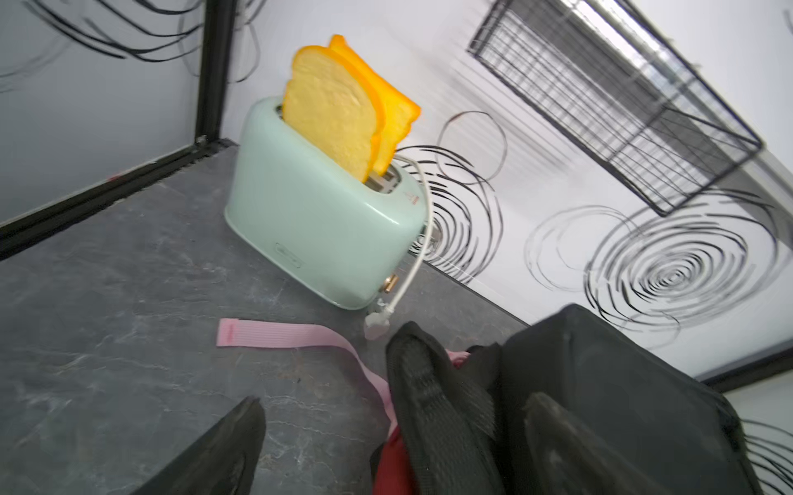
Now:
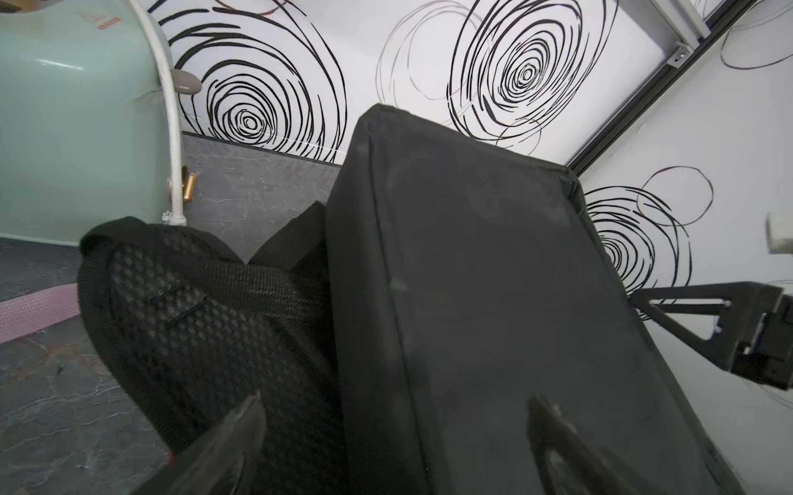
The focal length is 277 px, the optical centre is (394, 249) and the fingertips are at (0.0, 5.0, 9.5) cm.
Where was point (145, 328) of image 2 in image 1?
[414, 399]
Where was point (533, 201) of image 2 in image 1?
[688, 422]
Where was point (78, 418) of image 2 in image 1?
[300, 421]
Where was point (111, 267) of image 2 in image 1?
[403, 351]
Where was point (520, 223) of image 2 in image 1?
[674, 439]
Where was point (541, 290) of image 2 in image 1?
out of view
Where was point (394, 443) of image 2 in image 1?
out of view
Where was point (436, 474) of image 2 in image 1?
out of view
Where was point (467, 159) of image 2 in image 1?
[634, 364]
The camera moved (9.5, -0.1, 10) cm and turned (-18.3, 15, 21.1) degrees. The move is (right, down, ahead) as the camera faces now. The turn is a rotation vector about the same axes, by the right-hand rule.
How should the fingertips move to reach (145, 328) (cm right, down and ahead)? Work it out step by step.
Same point in image 1: (414, 399)
Lens distortion: small
Without the rotation = (414, 399) rotated by (18.3, -15, -21.1) degrees = (376, 297)
Shift in x = 376 - 145 = 231 px
Pixels from centre = 376 - 394 = -18 px
Depth = (focal length * move right - pixels from centre * move ahead) / shift = (277 * 9.5 - (-18) * 10) / 231 = (2631.5 - (-180)) / 231 = 2811.5 / 231 = 12.2 cm
Right of the camera ~ -11.0 cm
Down from the camera ~ 3.3 cm
From the fingertips = (right, down, depth) - fingertips = (-11.0, 3.3, 12.2) - (0.0, 5.0, 9.5) = (-11.0, -1.7, 2.7) cm
Would closing now pinch that exact spot? no
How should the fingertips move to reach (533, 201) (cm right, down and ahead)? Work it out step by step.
Same point in image 1: (688, 422)
Lens distortion: small
Without the rotation = (688, 422) rotated by (18.3, -15, -21.1) degrees = (568, 224)
Shift in x = 568 - 533 = 35 px
Pixels from centre = 568 - 394 = 174 px
Depth = (focal length * move right - pixels from centre * move ahead) / shift = (277 * 9.5 - 174 * 10) / 35 = (2631.5 - 1740) / 35 = 891.5 / 35 = 25.5 cm
Right of the camera ~ 12.9 cm
Down from the camera ~ -4.1 cm
From the fingertips = (right, down, depth) - fingertips = (12.9, -4.1, 25.5) - (0.0, 5.0, 9.5) = (12.9, -9.1, 16.0) cm
Would closing now pinch that exact spot? no
